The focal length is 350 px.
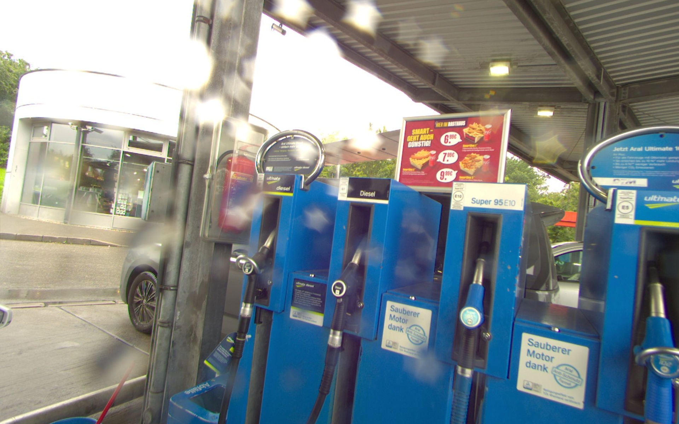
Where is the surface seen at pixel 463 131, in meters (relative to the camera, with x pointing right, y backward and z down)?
(0.45, -1.28, -0.32)

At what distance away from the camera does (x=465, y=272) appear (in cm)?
230

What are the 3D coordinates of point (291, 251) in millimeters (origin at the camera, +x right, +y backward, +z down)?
(-423, -2957, 247)

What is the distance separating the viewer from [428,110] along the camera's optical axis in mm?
1413

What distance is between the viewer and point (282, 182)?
1.41 meters

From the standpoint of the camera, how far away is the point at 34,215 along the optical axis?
43.7 feet

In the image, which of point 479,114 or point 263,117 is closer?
point 479,114

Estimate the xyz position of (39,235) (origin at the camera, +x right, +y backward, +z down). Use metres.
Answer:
(-7.92, -9.16, 0.35)

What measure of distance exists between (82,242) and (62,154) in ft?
38.5

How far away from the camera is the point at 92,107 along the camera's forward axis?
12.6 meters

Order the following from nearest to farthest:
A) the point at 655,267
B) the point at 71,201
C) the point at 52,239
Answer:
the point at 655,267, the point at 52,239, the point at 71,201

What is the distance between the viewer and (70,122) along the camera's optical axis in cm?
1280

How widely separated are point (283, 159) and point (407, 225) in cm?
53

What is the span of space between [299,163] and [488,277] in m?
1.47

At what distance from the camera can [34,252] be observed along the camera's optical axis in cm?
762

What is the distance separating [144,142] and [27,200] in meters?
5.03

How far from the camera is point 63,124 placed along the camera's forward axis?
13.7 m

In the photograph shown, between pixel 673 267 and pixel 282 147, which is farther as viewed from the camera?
pixel 673 267

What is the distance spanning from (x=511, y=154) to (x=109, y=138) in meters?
17.8

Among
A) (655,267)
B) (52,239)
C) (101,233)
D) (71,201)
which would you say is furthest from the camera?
(71,201)

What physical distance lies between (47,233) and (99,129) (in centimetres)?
560

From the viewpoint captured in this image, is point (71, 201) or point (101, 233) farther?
point (71, 201)

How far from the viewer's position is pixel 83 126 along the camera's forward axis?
13.0 meters
